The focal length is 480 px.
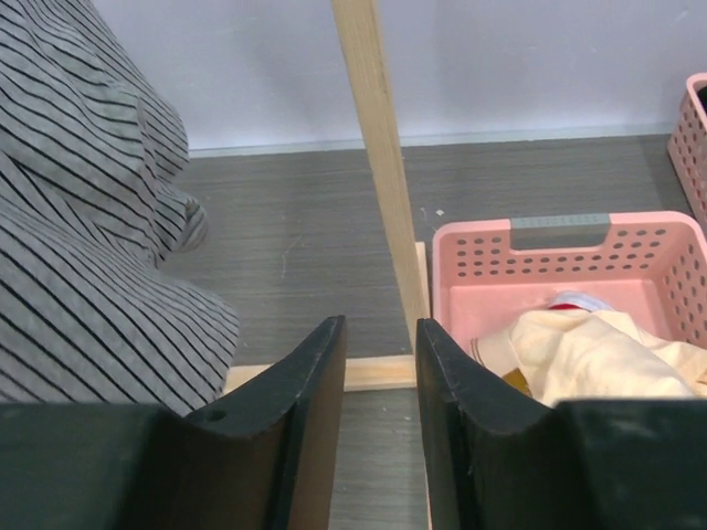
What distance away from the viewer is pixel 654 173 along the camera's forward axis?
0.489 m

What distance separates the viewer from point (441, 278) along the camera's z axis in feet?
1.266

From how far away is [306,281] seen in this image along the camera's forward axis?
0.502m

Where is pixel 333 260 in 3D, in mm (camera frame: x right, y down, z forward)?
(-21, -5, 510)

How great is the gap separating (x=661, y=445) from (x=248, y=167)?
0.621 m

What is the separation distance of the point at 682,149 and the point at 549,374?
321mm

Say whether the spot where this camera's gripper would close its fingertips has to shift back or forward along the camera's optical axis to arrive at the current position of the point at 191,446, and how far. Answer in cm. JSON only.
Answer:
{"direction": "back", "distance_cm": 10.7}

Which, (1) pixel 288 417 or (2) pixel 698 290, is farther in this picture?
(2) pixel 698 290

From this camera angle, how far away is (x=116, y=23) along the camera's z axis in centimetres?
53.9

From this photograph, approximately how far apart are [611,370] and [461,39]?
374mm

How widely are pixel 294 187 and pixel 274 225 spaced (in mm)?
60

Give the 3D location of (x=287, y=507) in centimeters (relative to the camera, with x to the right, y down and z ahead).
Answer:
(-0.9, 3.3, 6.5)

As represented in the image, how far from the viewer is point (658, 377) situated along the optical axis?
0.270 metres

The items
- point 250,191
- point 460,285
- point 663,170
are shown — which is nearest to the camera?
point 460,285

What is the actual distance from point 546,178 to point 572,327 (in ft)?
0.785

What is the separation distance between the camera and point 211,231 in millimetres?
567

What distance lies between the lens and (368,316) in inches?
18.27

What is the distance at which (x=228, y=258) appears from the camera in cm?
54.0

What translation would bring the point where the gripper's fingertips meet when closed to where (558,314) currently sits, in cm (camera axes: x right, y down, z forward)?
(14.4, 1.6, 19.3)

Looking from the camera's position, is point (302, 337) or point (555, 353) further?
point (302, 337)

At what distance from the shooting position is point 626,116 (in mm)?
539

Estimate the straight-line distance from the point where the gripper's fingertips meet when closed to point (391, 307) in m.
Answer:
0.317

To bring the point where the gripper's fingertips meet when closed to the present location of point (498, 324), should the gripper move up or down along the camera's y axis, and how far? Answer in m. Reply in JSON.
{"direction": "down", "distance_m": 0.034}

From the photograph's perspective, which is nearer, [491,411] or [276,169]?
[491,411]

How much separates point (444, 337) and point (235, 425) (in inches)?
2.53

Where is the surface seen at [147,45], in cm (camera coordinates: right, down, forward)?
(-23.1, -24.7, 55.5)

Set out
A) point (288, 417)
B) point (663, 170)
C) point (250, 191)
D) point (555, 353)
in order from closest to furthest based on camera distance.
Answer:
point (288, 417) → point (555, 353) → point (663, 170) → point (250, 191)
